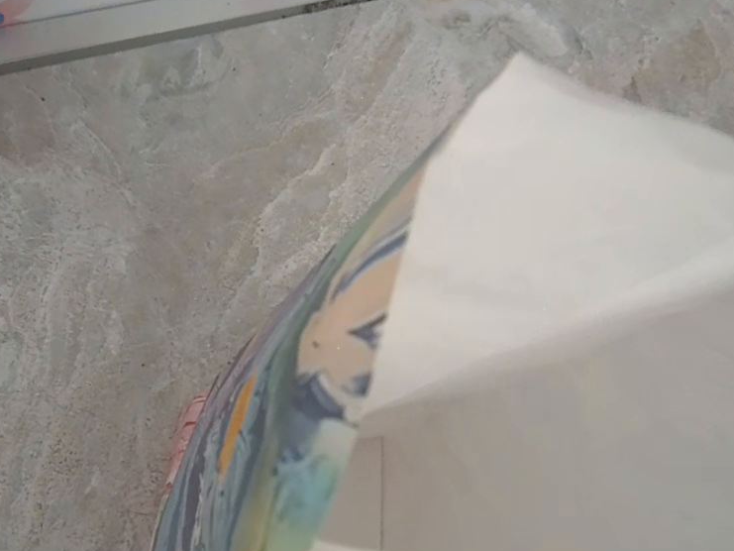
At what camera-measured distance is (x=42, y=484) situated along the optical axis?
0.286 metres

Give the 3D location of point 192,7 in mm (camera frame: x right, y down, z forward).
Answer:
(-110, -151, 406)

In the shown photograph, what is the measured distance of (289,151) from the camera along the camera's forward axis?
39.7 centimetres

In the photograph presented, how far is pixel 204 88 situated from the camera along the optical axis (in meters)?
0.388

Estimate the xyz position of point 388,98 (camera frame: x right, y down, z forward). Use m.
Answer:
(0.008, -0.101, 0.437)

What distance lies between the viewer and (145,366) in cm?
32.4

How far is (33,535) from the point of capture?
278 mm

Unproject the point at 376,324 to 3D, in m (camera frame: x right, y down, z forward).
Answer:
(0.000, 0.007, 0.100)

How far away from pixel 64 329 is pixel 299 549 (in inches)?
10.77

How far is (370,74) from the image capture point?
43.8cm

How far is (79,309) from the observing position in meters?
0.319

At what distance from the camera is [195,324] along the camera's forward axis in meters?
0.341

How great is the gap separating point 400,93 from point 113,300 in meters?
0.222

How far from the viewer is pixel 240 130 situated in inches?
15.28
